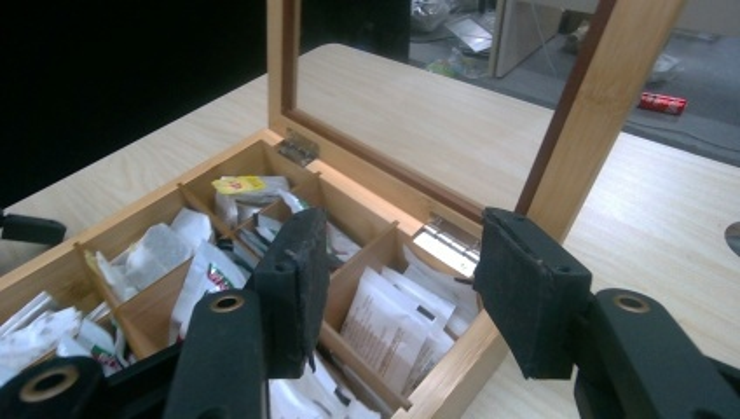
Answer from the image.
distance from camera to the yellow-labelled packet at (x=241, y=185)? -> about 26.3 centimetres
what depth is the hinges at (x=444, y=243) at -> about 20.7 centimetres
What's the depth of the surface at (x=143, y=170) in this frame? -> about 40.5 centimetres
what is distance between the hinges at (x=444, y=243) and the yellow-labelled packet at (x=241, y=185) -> about 14.5 centimetres
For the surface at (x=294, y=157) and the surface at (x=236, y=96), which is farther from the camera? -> the surface at (x=236, y=96)
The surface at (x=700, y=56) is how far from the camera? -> about 152.7 centimetres
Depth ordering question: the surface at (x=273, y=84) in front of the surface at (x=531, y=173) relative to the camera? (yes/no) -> no
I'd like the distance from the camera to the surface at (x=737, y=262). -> about 26.4 centimetres
